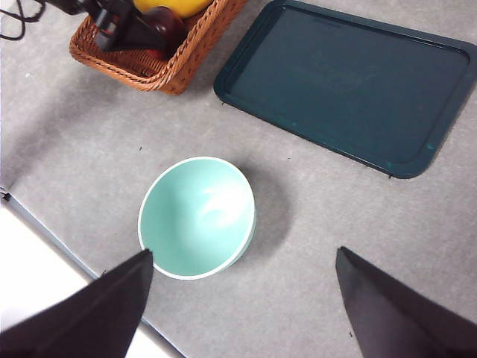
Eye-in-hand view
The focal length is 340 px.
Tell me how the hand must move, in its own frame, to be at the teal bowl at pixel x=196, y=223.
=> The TCP reaches the teal bowl at pixel x=196, y=223 after a tool-frame translation of 5.4 centimetres left, 11.0 centimetres down and 22.5 centimetres forward.
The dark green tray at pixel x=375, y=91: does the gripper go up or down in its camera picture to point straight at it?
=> It has to go up to point at the dark green tray at pixel x=375, y=91.
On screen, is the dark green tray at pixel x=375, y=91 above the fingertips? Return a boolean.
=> True.
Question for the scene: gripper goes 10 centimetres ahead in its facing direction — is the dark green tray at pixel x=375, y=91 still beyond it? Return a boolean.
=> true
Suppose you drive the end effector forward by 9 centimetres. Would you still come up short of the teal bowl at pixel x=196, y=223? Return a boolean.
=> true
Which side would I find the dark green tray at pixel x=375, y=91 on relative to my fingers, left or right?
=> That's right.
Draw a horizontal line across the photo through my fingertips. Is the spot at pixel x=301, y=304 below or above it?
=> In the photo, the spot at pixel x=301, y=304 is below the fingertips.
